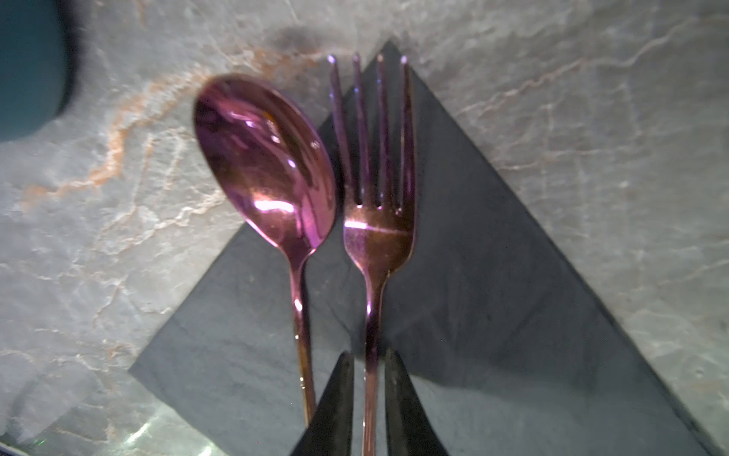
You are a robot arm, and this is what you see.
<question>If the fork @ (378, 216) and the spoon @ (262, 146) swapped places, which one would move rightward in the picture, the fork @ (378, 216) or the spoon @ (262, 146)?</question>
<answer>The spoon</answer>
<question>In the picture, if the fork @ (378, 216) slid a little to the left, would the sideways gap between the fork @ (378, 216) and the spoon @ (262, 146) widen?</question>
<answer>No</answer>
